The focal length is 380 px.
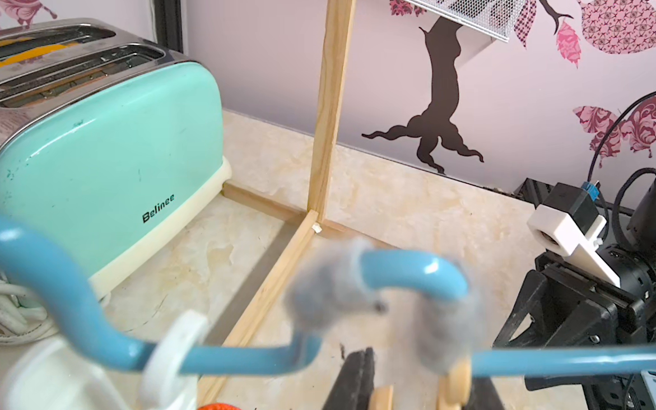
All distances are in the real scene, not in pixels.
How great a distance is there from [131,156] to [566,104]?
676mm

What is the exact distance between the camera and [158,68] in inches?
17.08

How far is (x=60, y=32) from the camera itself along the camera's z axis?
17.47 inches

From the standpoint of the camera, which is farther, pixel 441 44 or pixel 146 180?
pixel 441 44

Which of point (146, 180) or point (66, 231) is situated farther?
point (146, 180)

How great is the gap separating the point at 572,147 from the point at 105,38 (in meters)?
0.757

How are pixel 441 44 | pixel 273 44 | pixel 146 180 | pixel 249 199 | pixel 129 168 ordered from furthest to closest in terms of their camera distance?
1. pixel 273 44
2. pixel 441 44
3. pixel 249 199
4. pixel 146 180
5. pixel 129 168

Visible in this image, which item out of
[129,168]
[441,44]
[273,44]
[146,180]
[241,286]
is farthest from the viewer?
[273,44]

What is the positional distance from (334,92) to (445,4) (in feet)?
1.041

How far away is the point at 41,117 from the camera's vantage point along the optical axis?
34.6 centimetres

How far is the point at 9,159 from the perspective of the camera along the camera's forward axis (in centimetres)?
33.0

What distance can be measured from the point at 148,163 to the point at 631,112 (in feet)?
2.525

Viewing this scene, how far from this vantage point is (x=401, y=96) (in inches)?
27.63

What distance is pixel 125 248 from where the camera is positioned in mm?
457

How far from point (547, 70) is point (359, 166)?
379 millimetres

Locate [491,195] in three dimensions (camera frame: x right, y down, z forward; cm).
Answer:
(31.9, -1.6, 68.6)

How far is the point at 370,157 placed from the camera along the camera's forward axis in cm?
72.2

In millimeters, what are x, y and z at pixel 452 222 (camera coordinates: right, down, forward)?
(216, 27, 620)

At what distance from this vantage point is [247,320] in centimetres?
41.2

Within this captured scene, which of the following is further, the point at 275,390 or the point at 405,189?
the point at 405,189

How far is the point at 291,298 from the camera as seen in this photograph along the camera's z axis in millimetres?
88

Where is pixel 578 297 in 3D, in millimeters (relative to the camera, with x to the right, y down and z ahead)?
(213, 75, 294)

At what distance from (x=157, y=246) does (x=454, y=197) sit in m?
0.460
